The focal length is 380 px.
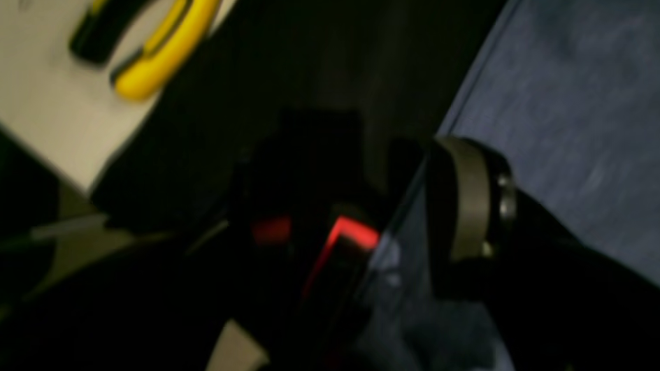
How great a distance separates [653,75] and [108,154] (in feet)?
0.850

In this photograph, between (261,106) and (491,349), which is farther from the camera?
(261,106)

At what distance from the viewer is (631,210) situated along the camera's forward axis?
5.48 inches

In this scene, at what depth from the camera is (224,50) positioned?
8.08 inches

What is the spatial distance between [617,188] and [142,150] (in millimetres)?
219

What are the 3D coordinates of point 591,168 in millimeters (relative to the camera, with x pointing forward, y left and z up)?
(147, -108, 7)

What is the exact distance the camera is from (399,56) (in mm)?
180

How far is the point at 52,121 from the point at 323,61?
0.502ft

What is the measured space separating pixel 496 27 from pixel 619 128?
7.0 cm

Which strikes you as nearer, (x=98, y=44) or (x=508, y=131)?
(x=508, y=131)

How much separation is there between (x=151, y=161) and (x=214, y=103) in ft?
0.139

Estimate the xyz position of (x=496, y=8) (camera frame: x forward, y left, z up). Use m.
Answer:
(0.174, -0.079, 0.084)

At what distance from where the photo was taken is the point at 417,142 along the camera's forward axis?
0.549 ft

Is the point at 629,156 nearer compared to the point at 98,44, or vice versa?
the point at 629,156

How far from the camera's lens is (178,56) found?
207 millimetres

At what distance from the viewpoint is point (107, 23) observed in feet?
0.741

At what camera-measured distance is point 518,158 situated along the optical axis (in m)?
0.155

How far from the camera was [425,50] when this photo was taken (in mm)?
178

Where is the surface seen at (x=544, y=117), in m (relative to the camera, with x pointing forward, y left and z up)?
(0.156, -0.093, 0.029)

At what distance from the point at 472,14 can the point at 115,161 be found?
7.53 inches

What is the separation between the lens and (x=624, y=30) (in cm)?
15.6
